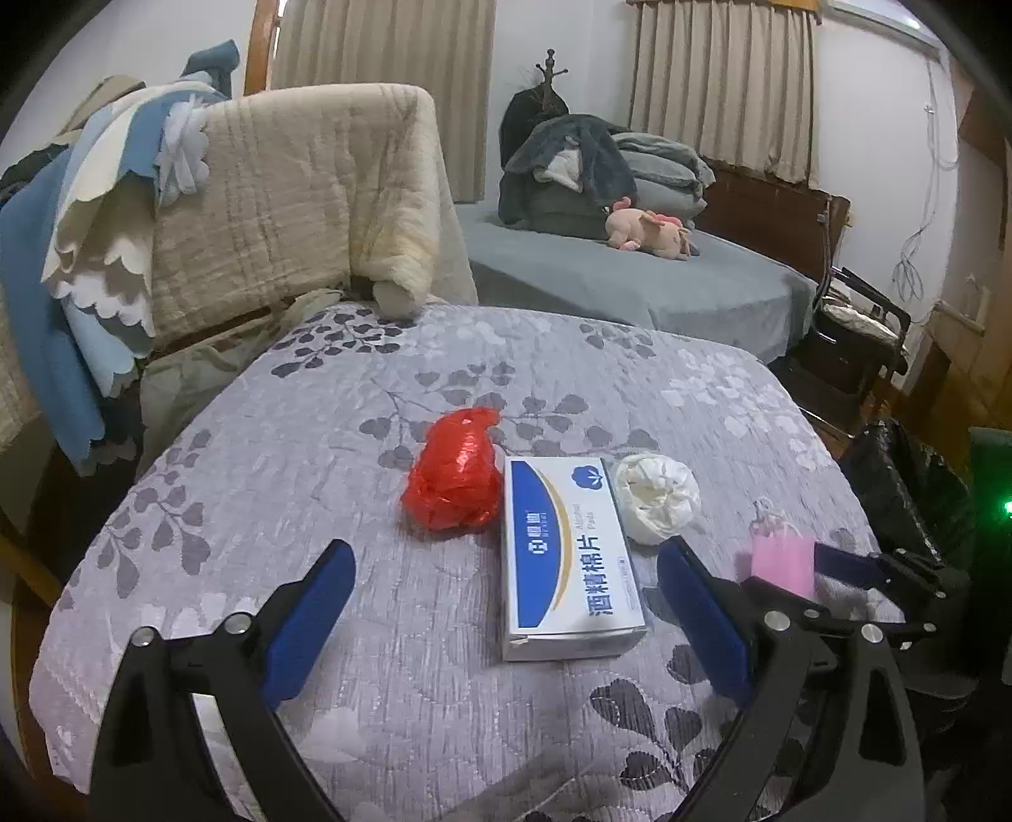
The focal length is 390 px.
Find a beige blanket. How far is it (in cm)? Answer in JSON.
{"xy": [328, 184], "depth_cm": 35.2}
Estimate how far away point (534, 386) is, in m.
0.321
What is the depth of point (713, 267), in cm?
114.8
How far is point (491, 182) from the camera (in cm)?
242.4
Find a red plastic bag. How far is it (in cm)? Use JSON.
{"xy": [455, 484], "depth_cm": 17.7}
